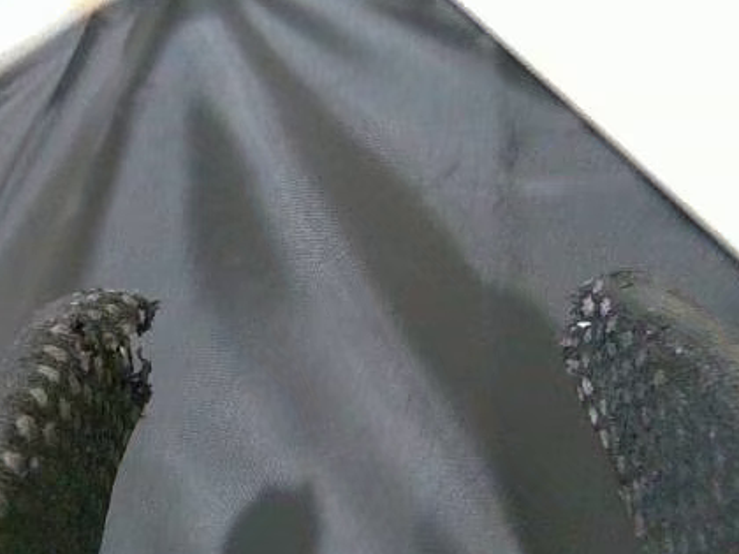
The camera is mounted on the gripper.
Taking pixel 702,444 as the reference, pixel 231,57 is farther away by 18.1 centimetres.
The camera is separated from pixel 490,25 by 22.4 centimetres.
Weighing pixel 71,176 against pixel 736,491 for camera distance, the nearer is pixel 736,491.
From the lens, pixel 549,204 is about 17.4 centimetres away.
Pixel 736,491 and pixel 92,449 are 6.4 centimetres apart.
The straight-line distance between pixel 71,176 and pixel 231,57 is 7.1 centimetres.
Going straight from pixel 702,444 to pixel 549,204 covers 10.5 centimetres.
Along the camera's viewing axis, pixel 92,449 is 7.3 centimetres out.
